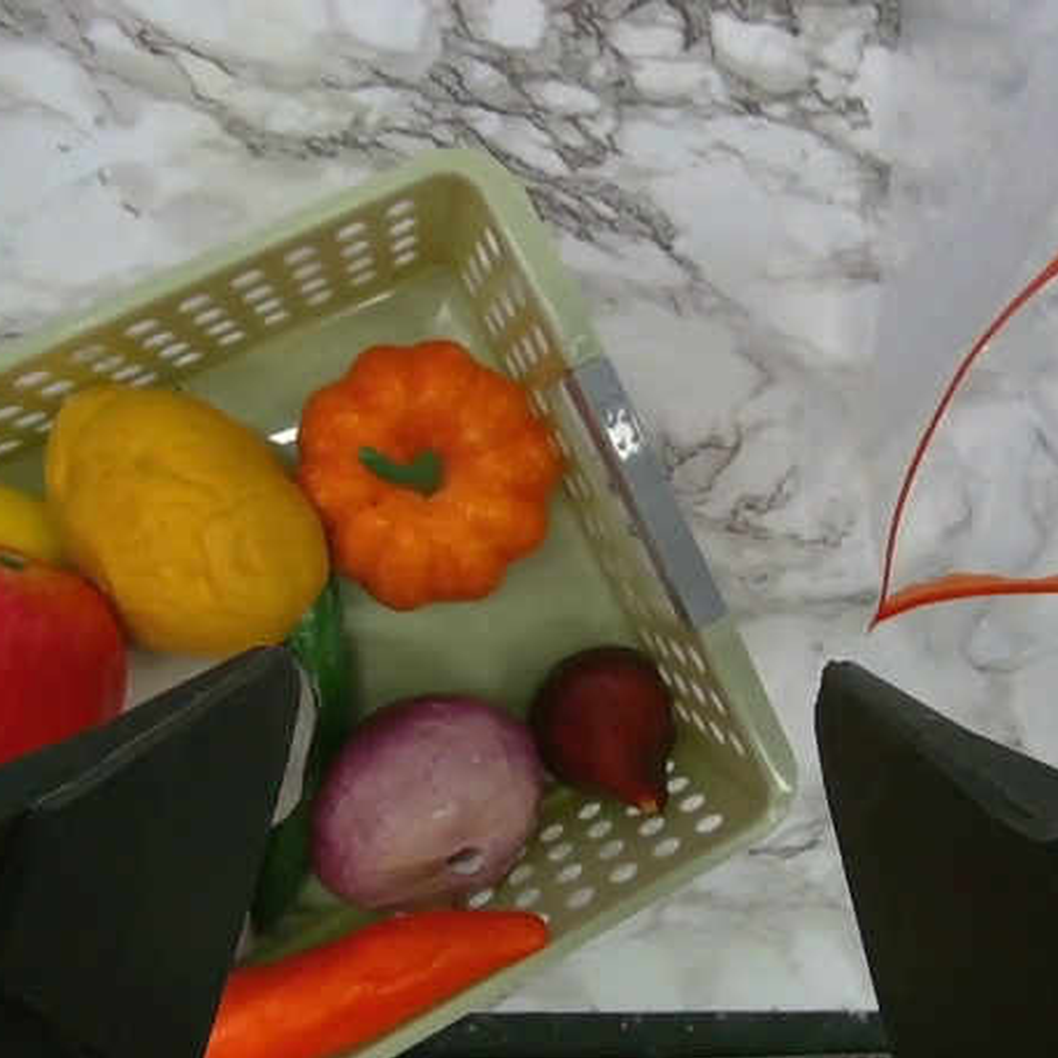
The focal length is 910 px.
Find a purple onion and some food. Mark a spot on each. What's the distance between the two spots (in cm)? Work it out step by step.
Purple onion: at (429, 801), depth ≈ 26.1 cm
Food: at (429, 463), depth ≈ 26.0 cm
Offset in the image plane ≈ 9.6 cm
Depth offset = 26.1 − 26.0 = 0.1 cm
Total distance = √(offset in the image plane² + depth offset²) = √(9.6² + 0.1²) = 9.6 cm
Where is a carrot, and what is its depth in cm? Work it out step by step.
Position in the image: (315, 1005)
Edges: (324, 944), (369, 1041)
Apparent span = √((369 − 324)² + (1041 − 944)²) = 107 px
Real span ≈ 2.8 cm
Distance from the camera = focal length × real span / apparent span = 910 × 2.8 / 107 = 23.8 cm
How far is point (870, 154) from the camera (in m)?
0.343
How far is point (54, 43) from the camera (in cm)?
28.4
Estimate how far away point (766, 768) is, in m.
0.263
